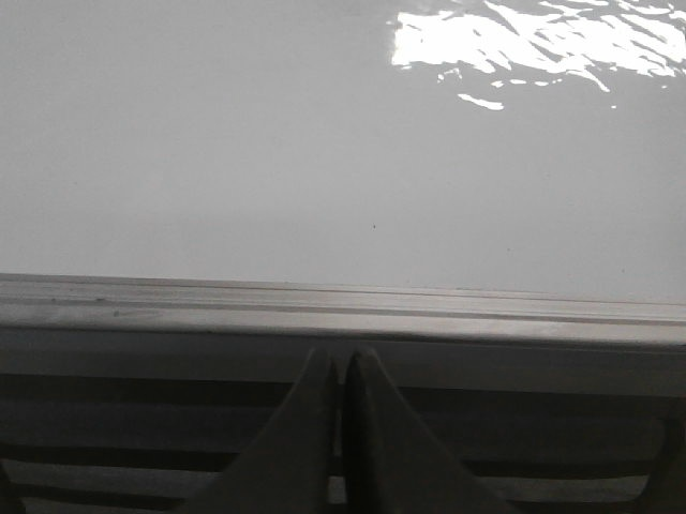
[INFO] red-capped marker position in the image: Not found.
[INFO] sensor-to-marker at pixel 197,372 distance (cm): Marker not visible.
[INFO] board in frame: Yes.
